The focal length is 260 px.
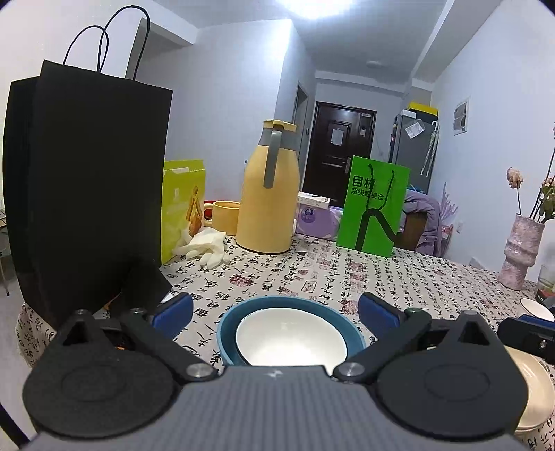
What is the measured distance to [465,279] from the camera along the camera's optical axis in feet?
2.113

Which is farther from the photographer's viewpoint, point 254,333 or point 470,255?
point 470,255

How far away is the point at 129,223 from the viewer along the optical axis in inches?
14.20

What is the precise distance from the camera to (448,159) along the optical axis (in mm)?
2316

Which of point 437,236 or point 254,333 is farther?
point 437,236

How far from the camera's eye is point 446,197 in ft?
7.415

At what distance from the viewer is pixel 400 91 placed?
405.5 centimetres

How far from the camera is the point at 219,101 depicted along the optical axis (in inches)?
117.33

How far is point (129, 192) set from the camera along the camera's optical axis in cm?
34.8

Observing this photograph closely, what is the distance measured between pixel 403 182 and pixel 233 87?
2.909 metres

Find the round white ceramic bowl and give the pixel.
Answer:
(290, 342)

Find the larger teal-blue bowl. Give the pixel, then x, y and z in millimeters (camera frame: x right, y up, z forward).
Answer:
(276, 301), at (1, -87, 310)

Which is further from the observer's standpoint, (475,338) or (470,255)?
(470,255)

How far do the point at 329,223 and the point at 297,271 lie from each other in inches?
11.31

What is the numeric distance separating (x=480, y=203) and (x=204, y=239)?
1976mm

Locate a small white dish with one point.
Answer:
(538, 309)

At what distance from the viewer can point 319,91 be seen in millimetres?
4698

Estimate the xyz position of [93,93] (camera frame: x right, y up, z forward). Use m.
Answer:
(-0.229, 0.173, 0.231)

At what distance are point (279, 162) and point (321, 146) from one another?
15.638 ft

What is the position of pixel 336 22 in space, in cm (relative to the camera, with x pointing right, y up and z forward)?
(75.7, 261.1, 241.2)
